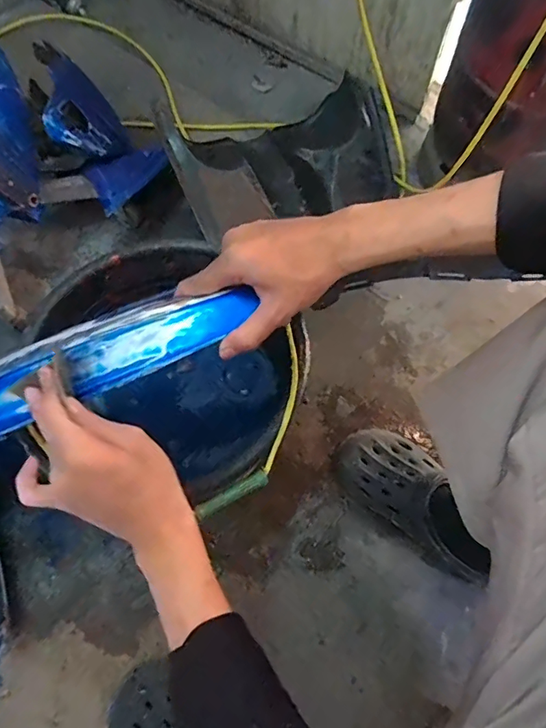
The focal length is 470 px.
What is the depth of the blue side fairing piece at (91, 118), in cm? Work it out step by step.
Edge pixels: (32, 45), (160, 172)
Actual span ≈ 31.4 cm
Span in the image = √((160 − 32)² + (172 − 45)²) = 180 px
Depth = focal length × actual span / span in the image = 470 × 31.4 / 180 = 82.0 cm
